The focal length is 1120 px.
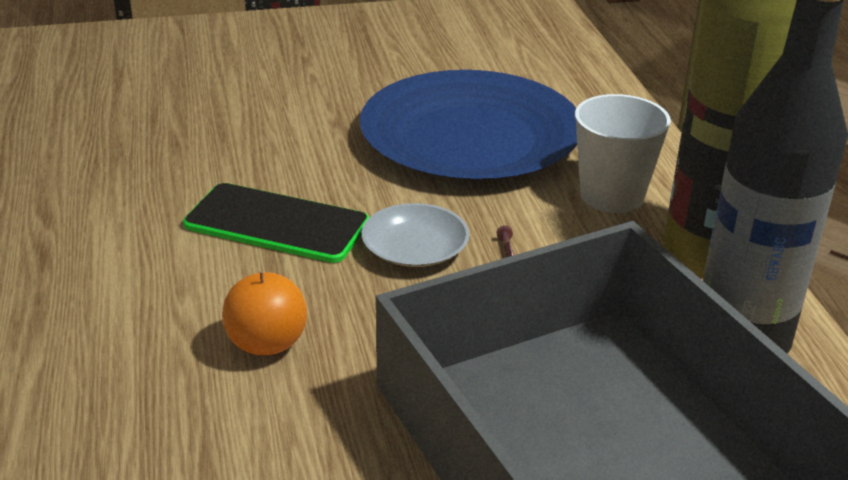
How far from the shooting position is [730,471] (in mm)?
756

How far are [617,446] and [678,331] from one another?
10.7 centimetres

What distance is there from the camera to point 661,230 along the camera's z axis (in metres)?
0.998

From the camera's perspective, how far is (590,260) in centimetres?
85.0

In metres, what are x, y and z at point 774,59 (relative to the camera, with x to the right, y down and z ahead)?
(0.257, -0.132, 0.820)

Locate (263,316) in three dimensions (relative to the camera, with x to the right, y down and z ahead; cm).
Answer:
(-11.7, 5.6, 81.4)

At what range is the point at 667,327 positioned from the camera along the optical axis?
2.754ft

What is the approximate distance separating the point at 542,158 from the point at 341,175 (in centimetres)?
19.3

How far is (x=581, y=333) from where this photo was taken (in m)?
0.874

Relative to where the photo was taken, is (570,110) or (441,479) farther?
(570,110)

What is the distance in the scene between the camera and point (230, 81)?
122.3cm

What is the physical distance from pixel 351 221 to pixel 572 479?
1.115 ft

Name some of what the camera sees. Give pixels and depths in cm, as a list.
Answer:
- phone (277, 222): 98.5 cm
- plate (470, 123): 114.6 cm

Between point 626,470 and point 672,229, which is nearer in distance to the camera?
point 626,470

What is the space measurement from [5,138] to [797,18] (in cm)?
76.7

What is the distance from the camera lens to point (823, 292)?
201.9 cm

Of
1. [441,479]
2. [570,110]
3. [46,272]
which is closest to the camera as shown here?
[441,479]

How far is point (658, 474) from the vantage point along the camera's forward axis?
0.753 meters
